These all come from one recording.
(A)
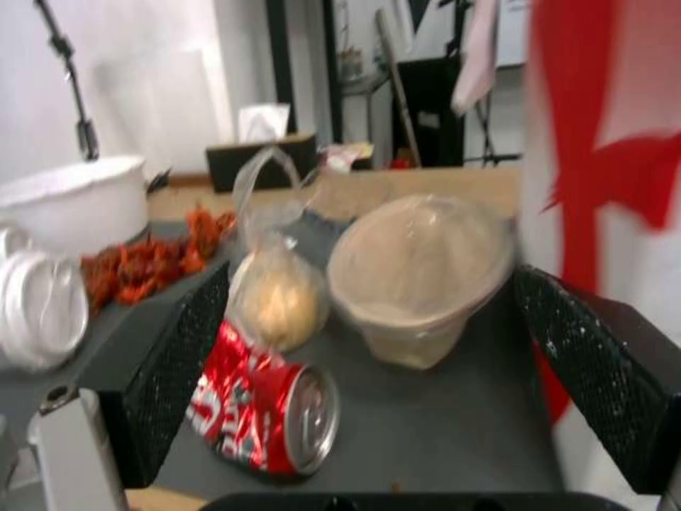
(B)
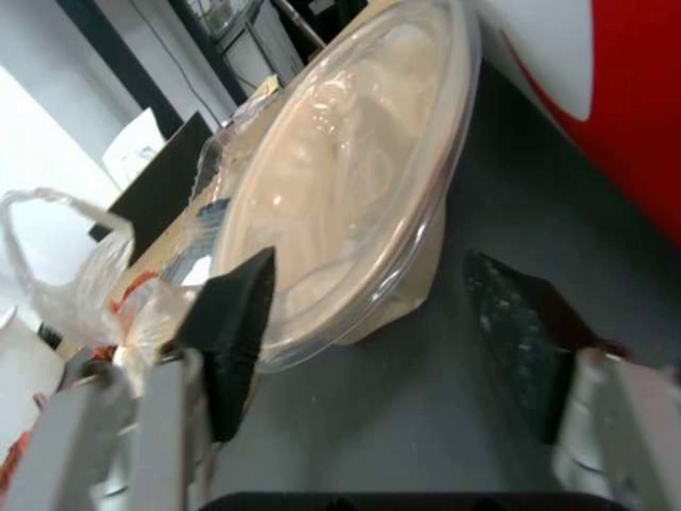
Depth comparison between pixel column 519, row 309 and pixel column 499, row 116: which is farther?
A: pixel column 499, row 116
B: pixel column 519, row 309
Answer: A: pixel column 499, row 116
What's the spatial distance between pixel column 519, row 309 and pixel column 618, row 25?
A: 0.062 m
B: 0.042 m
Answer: A: 0.062 m
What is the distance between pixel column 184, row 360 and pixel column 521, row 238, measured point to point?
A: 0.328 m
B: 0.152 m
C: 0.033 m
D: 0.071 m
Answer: B: 0.152 m
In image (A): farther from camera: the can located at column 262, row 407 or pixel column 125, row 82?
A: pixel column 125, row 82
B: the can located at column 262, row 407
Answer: A: pixel column 125, row 82
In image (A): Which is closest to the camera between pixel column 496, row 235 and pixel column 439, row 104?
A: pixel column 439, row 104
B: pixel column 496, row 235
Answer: B: pixel column 496, row 235
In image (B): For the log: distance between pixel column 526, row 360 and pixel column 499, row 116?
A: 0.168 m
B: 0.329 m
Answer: A: 0.168 m
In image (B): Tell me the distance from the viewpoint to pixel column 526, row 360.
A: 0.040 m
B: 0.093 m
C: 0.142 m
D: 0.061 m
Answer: B: 0.093 m
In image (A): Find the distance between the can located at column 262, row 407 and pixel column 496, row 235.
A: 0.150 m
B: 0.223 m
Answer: B: 0.223 m
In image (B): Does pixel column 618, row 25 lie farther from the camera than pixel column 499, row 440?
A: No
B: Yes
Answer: A: No
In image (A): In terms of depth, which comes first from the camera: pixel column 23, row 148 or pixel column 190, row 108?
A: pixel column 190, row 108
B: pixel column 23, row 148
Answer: A: pixel column 190, row 108
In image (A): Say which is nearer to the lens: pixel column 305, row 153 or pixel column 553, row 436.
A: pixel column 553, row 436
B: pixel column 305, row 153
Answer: A: pixel column 553, row 436
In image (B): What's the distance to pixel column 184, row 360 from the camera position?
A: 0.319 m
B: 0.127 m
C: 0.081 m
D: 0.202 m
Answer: C: 0.081 m
